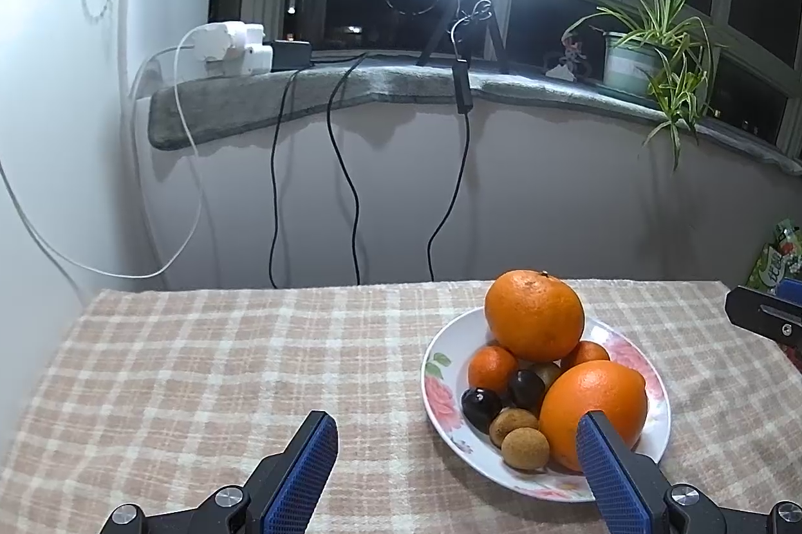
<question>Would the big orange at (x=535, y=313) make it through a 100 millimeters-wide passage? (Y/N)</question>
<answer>Y</answer>
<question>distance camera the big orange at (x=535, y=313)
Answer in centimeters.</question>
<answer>25.2 centimeters</answer>
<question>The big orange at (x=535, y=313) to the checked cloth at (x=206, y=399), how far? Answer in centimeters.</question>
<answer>24.5 centimeters</answer>
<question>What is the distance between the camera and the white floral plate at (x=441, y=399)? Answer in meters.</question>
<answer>0.249 meters</answer>
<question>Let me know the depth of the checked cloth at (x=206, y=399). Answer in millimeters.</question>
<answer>248 millimeters</answer>
